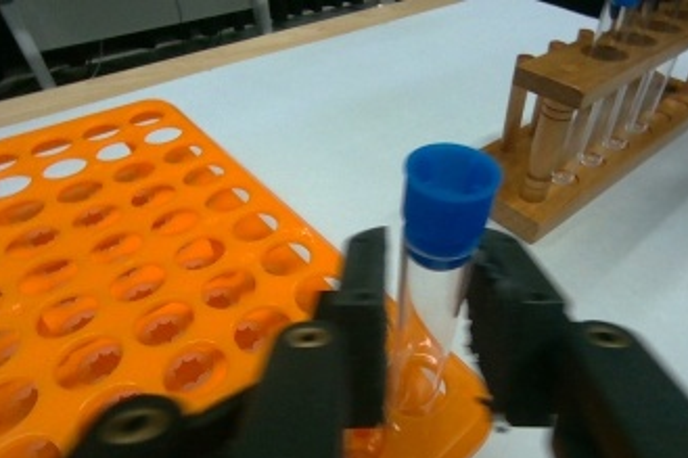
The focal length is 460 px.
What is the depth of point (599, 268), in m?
0.232
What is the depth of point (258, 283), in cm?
15.6
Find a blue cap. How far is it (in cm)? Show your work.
Position in the image: (452, 174)
Opposite edges: (448, 266), (455, 145)
Apparent span = √((455 - 448)² + (266 - 145)²) = 121 px
Physical span ≈ 2.1 cm
Distance from the camera = focal length × physical span / apparent span = 460 × 2.1 / 121 = 8.0 cm
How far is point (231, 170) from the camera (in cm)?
20.4
